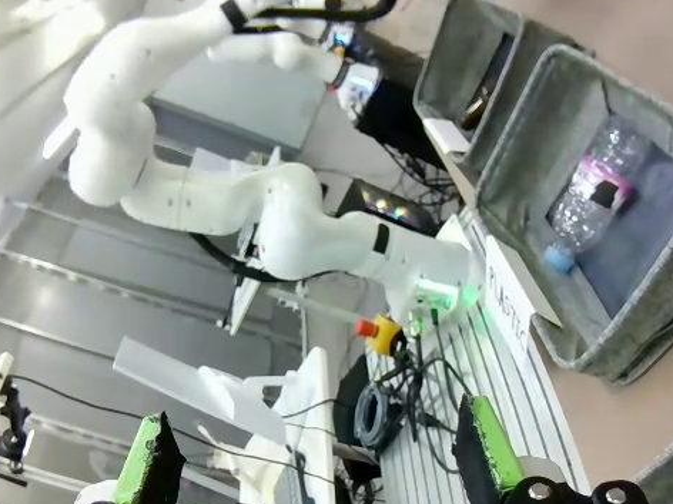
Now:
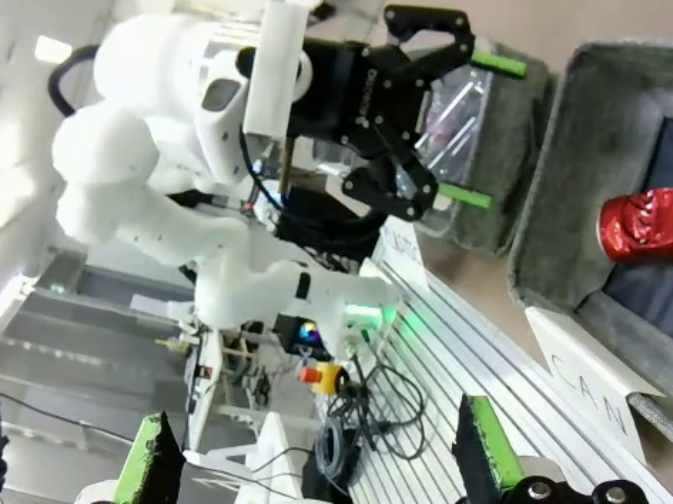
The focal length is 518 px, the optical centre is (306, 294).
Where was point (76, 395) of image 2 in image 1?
[126, 238]
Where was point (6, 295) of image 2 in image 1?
[66, 125]
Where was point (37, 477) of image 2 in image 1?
[76, 324]
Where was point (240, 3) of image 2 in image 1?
out of view
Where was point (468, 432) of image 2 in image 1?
on the gripper
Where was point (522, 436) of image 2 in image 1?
out of view
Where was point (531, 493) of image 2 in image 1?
on the gripper
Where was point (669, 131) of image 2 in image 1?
out of view
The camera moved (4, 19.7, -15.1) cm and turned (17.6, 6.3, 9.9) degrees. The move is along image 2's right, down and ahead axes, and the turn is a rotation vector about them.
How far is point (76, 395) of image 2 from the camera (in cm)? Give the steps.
Match in image 1: (126, 238)
Lens distortion: too large to triangulate
Depth ~ 365.6 cm
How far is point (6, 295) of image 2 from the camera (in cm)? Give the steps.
Match in image 1: (66, 125)
Lens distortion: too large to triangulate
Depth ~ 416.0 cm
